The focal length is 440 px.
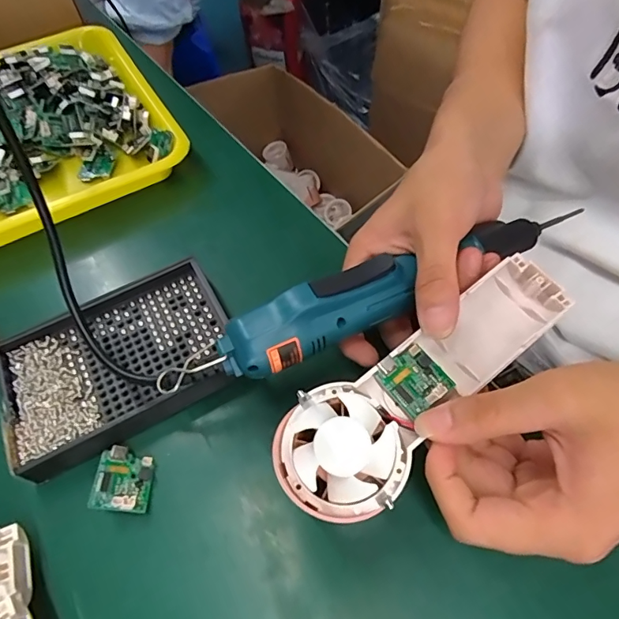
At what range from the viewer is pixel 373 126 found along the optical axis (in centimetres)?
116.3

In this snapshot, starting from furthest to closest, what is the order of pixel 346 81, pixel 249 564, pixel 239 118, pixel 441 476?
1. pixel 346 81
2. pixel 239 118
3. pixel 249 564
4. pixel 441 476

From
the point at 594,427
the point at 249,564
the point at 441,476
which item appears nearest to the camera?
the point at 594,427

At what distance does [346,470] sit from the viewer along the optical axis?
0.202 m

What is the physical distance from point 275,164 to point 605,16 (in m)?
0.919

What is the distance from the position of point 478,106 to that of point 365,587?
28.4cm

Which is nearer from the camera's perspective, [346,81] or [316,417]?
[316,417]

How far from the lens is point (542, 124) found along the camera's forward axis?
305 mm

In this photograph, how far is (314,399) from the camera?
8.86 inches

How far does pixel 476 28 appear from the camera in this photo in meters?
0.341

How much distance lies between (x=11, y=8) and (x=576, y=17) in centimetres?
51.4

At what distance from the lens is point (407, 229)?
9.96 inches

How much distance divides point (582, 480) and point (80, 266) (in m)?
0.334

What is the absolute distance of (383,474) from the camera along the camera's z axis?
0.688ft

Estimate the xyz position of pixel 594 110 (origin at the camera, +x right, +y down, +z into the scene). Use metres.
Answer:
(0.182, -0.127, 0.282)

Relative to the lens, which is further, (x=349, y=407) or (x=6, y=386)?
(x=6, y=386)

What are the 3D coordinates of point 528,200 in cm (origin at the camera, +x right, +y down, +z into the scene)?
(18.0, -9.0, 36.4)

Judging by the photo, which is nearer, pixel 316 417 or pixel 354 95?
pixel 316 417

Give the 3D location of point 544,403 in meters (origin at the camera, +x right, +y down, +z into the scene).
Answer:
(0.100, 0.040, 0.189)

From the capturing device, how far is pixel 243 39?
1.550 meters

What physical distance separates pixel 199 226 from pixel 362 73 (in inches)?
46.78

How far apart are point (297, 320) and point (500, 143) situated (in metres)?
0.179

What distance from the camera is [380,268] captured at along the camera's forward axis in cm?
23.7
